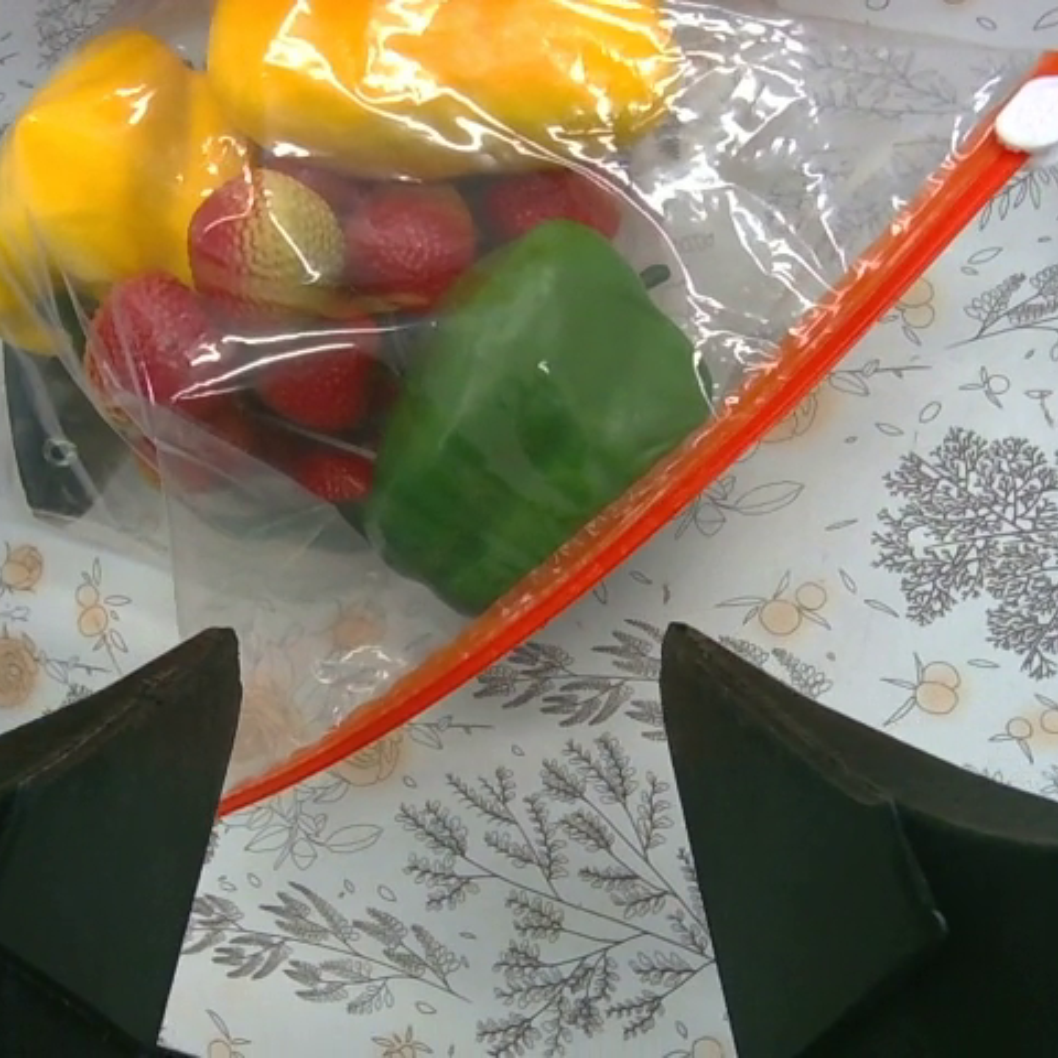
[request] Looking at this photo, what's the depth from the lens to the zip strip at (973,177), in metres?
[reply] around 0.175 metres
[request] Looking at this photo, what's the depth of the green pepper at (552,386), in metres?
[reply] around 0.185 metres
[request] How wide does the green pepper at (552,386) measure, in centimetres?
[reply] around 5.6 centimetres
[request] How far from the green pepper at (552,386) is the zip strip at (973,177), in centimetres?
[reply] around 9.5 centimetres
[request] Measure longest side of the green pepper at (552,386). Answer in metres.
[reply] around 0.086 metres
